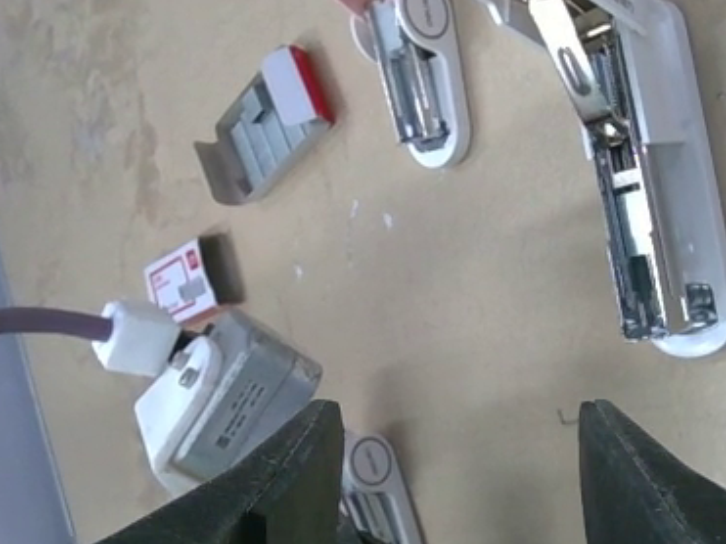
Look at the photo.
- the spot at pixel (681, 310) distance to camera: 22.8 centimeters
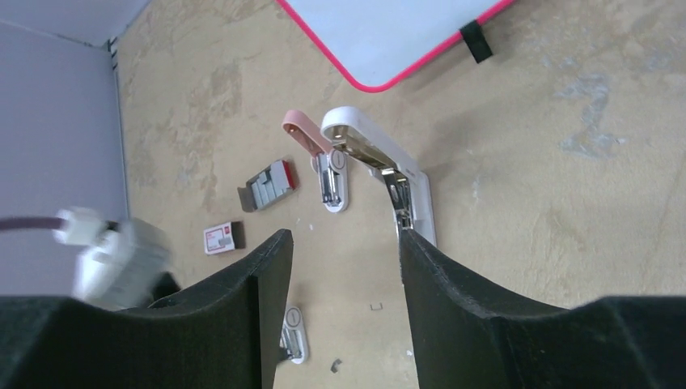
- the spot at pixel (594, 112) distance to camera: 23.8 centimeters
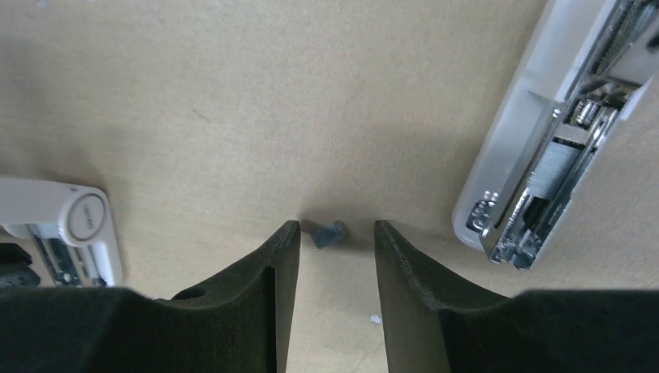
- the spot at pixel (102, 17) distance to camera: 13.1 centimeters
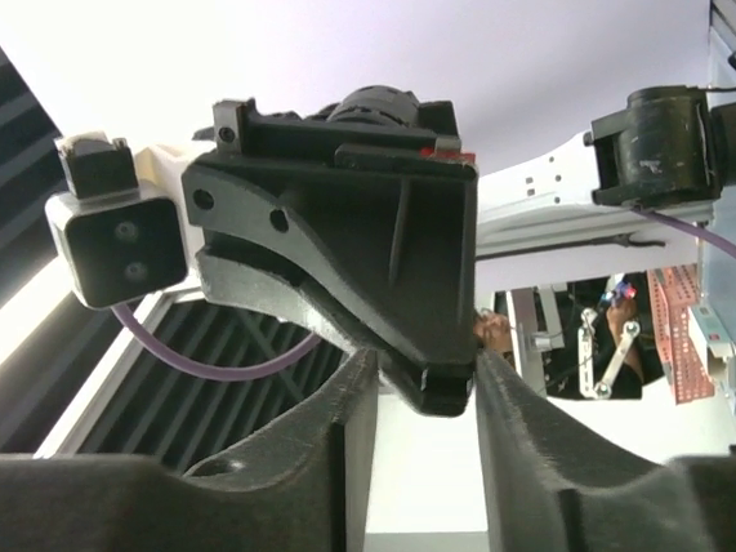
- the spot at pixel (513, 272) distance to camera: 114.3 centimeters
